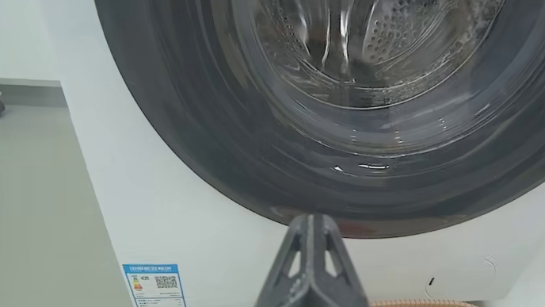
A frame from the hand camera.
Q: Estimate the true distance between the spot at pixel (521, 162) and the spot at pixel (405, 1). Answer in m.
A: 0.205
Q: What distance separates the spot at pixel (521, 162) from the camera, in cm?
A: 39.1
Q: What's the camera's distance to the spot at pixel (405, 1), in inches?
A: 14.8
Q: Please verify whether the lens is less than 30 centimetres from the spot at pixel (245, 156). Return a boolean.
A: false
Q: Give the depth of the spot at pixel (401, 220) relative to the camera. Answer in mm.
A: 418
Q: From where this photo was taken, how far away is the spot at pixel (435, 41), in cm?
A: 39.3
